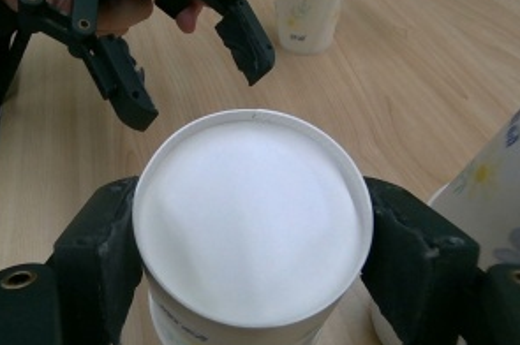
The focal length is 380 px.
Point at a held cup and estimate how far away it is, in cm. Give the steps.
Position in the image: (252, 238)
Edges: (140, 178), (335, 301)
Apparent size = sqrt((335 - 140)**2 + (301 - 178)**2) = 231 px
Real size ~ 4.5 cm
Distance = focal length * real size / apparent size = 380 * 4.5 / 231 = 7.4 cm
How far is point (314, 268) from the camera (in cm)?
7.3
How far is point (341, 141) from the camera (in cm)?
30.6
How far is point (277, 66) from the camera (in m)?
0.369
